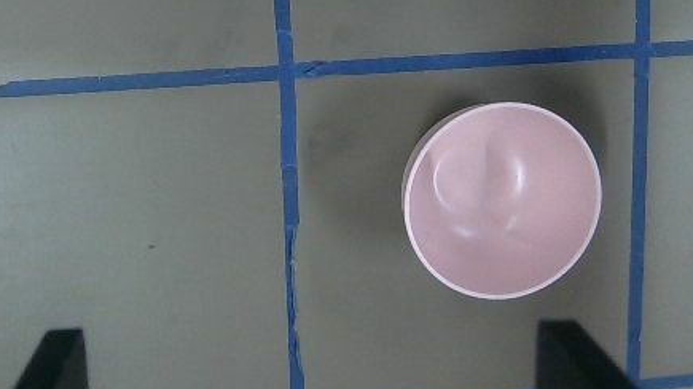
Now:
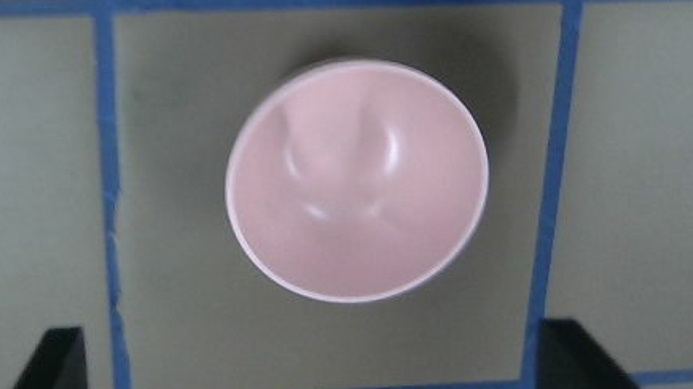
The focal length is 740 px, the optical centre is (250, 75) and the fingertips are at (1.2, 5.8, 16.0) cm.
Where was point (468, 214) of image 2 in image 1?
[588, 222]
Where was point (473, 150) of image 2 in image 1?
[588, 170]
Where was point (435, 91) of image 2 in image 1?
[555, 123]
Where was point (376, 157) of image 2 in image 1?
[502, 185]
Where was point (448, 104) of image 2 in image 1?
[565, 133]
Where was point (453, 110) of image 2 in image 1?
[569, 138]
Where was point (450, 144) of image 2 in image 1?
[566, 167]
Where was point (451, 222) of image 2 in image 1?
[573, 231]
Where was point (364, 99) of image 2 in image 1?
[490, 139]
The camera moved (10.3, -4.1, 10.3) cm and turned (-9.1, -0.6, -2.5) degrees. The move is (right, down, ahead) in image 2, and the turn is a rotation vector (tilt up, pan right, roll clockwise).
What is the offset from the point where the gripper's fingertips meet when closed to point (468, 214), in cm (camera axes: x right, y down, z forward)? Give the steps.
Match in image 1: (588, 222)
Lens distortion: small
Without the rotation = (588, 222) rotated by (9.1, 0.6, 2.5) degrees = (586, 117)
Disparity in x = 586 - 468 = 118 px
Pixels from centre = 586 - 250 = 336 px
Depth = (focal length · move right - pixels from centre · move ahead) / disparity = (740 · 10.3 - 336 · 10.3) / 118 = (7622 - 3460.8) / 118 = 4161.2 / 118 = 35.3 cm
Right of the camera = (x - centre x) · depth / focal length = (468 - 250) · 35.3 / 740 = 10.4 cm
Down from the camera = (y - centre y) · depth / focal length = (214 - 75) · 35.3 / 740 = 6.6 cm
From the fingertips = (right, down, depth) - fingertips = (10.4, 6.6, 35.3) - (1.2, 5.8, 16.0) = (9.2, 0.8, 19.3) cm
Is that point where the fingertips would close? no
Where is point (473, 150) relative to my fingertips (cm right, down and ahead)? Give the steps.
Match in image 1: (588, 170)
Lens distortion: small
Without the rotation = (588, 170) rotated by (9.1, 0.6, 2.5) degrees = (592, 67)
Disparity in x = 592 - 473 = 119 px
Pixels from centre = 592 - 250 = 342 px
Depth = (focal length · move right - pixels from centre · move ahead) / disparity = (740 · 10.3 - 342 · 10.3) / 119 = (7622 - 3522.6) / 119 = 4099.4 / 119 = 34.4 cm
Right of the camera = (x - centre x) · depth / focal length = (473 - 250) · 34.4 / 740 = 10.4 cm
Down from the camera = (y - centre y) · depth / focal length = (150 - 75) · 34.4 / 740 = 3.5 cm
From the fingertips = (right, down, depth) - fingertips = (10.4, 3.5, 34.4) - (1.2, 5.8, 16.0) = (9.2, -2.3, 18.4) cm
Is that point where the fingertips would close? no
